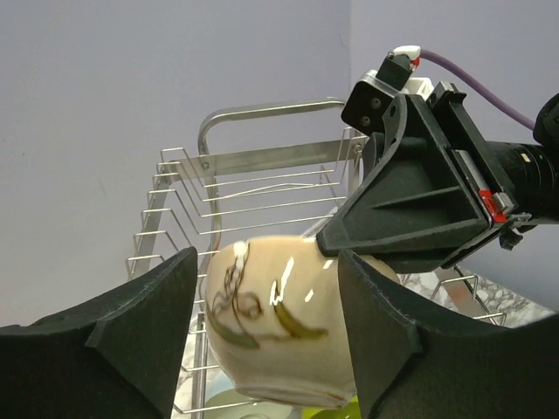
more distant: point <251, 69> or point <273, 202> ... point <273, 202>
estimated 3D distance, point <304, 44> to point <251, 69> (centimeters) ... 13.0
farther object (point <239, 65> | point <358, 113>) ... point <239, 65>
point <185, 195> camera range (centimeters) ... 56.2
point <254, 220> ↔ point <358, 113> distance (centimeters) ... 46.3
